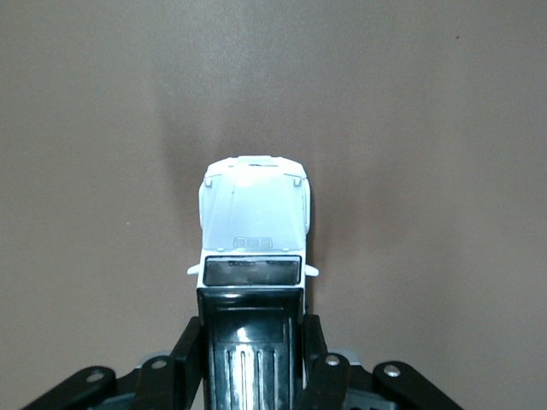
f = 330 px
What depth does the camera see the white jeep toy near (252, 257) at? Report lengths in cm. Approximately 14.4 cm.
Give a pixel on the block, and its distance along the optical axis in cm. I can't find the block in this picture.
